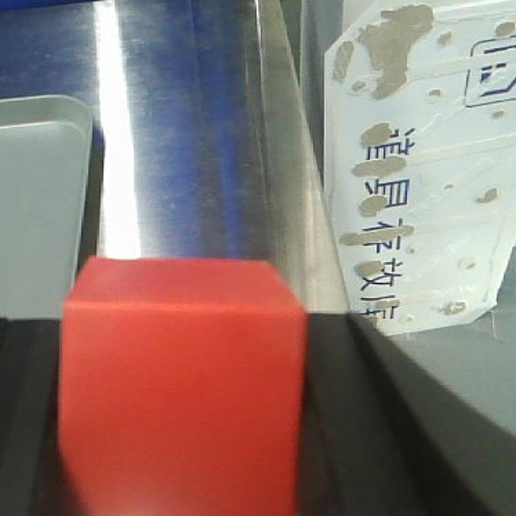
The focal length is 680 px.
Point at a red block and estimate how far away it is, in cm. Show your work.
Position in the image: (182, 351)
Opposite edges: (59, 394), (300, 396)
Apparent size = √((300 − 59)² + (396 − 394)²) = 241 px
Real size ≈ 3.4 cm
Distance = focal length × real size / apparent size = 680 × 3.4 / 241 = 9.6 cm
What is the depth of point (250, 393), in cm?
9.6
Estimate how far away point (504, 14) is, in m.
0.793
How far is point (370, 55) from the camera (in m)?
0.811
